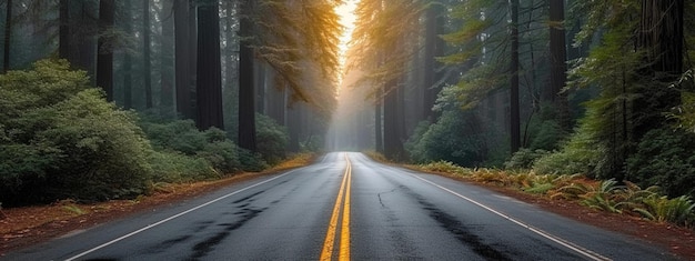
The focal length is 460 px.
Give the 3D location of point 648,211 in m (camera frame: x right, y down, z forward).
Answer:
(6.70, 1.80, 10.26)

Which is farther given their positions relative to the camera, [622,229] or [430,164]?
[430,164]

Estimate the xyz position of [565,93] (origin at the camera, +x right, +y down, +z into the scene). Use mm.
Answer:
(10430, -1752, 22047)

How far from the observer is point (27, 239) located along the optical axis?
26.6ft

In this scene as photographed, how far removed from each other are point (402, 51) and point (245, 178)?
65.6 feet

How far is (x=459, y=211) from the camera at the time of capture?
10266 mm

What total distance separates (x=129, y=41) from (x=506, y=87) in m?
20.5

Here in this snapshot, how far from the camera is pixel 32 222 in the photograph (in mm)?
9578

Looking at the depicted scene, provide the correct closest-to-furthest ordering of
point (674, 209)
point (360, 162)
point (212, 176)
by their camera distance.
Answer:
point (674, 209) < point (212, 176) < point (360, 162)

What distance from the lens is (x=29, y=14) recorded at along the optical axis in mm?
20172

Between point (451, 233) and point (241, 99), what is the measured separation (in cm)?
2030

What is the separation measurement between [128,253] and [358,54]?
32511mm

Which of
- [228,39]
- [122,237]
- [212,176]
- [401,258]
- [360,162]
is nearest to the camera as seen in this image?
[401,258]

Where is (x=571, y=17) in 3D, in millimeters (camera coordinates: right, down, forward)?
(10468, -5299, 21578)

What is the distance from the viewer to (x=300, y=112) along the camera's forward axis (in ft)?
202

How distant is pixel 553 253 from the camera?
252 inches

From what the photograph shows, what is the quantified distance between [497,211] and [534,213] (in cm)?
80

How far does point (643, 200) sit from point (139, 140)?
553 inches

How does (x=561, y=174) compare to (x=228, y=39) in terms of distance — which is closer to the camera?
(x=561, y=174)

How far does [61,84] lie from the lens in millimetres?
13445

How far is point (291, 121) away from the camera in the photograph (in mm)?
53906

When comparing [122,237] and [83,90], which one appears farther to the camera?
[83,90]

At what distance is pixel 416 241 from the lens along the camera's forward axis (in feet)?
23.1
